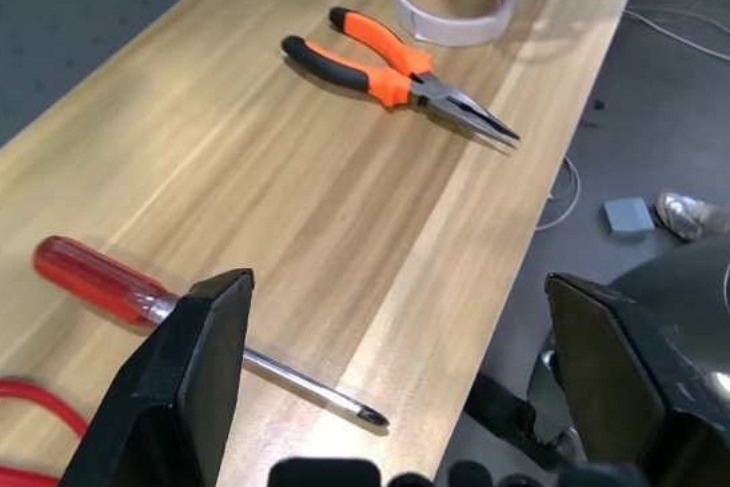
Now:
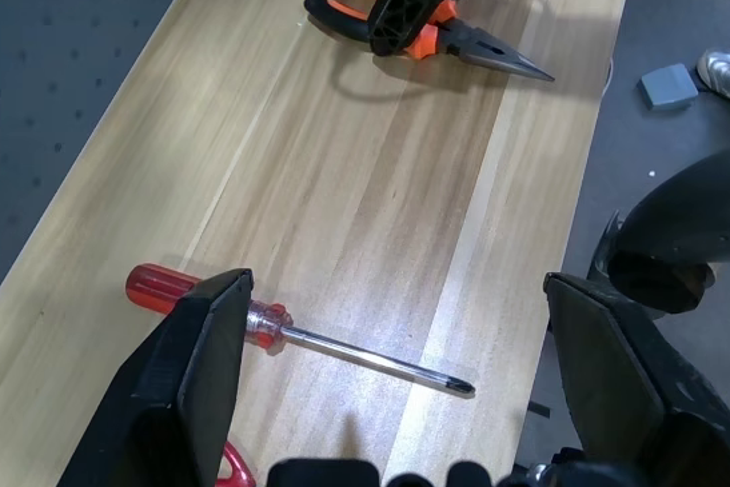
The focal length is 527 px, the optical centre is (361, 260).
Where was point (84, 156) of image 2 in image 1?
[34, 128]
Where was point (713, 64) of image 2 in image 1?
[670, 203]
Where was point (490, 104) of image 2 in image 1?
[452, 154]
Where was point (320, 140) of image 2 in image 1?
[280, 156]
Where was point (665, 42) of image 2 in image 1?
[628, 177]
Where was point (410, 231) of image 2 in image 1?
[351, 256]
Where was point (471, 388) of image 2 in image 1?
[385, 422]
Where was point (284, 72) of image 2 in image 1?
[259, 91]
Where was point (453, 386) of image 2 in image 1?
[365, 416]
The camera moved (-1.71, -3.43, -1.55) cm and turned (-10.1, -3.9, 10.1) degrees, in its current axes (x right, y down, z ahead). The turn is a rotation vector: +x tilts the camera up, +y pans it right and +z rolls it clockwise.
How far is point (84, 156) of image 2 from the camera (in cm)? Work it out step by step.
In image 1: (34, 128)
Lens distortion: small
Corrected for the turn = (34, 128) rotated by (10.1, 3.9, -10.1) degrees = (41, 91)
Parallax in y = 91 - 156 = -65 px
Pixels from centre = 91 - 260 = -169 px
Depth = (focal length * move down - pixels from centre * move ahead) / parallax = (527 * (-3.43) - (-169) * (-1.55)) / (-65) = (-1807.61 - 261.95) / (-65) = -2069.56 / (-65) = 31.8 cm
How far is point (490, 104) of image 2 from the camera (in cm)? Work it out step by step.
In image 1: (452, 154)
Lens distortion: small
Corrected for the turn = (452, 154) rotated by (10.1, 3.9, -10.1) degrees = (465, 32)
Parallax in y = 32 - 104 = -72 px
Pixels from centre = 32 - 260 = -228 px
Depth = (focal length * move down - pixels from centre * move ahead) / parallax = (527 * (-3.43) - (-228) * (-1.55)) / (-72) = (-1807.61 - 353.4) / (-72) = -2161.01 / (-72) = 30.0 cm
